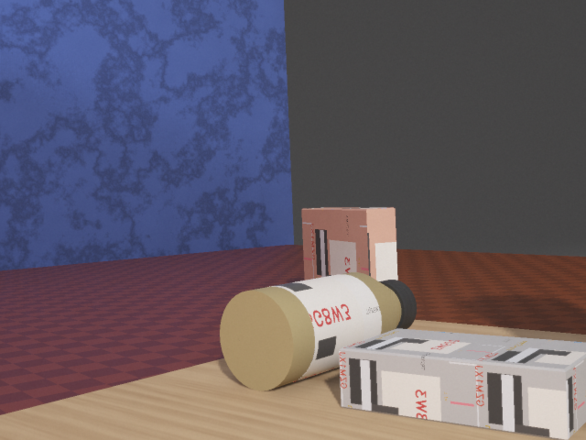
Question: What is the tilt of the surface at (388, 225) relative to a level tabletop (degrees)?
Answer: 90

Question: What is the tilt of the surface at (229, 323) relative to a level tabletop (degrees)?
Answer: 90

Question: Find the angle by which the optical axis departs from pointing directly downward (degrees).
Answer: 88

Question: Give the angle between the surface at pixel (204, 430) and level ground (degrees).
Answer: 0

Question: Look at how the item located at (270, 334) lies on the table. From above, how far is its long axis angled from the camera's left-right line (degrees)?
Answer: 50

